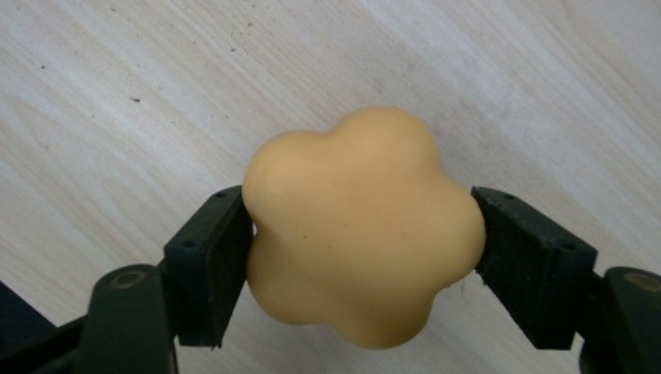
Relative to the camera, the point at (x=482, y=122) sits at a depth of 13.8 cm.
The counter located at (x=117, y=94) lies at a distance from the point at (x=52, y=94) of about 2.8 cm.
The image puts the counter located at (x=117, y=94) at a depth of 14.0 cm.
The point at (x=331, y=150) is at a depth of 7.8 cm.
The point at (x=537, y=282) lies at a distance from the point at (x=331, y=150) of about 5.2 cm.
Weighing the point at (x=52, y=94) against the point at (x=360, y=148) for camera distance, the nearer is the point at (x=360, y=148).
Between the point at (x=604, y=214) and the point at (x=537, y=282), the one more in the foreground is the point at (x=537, y=282).
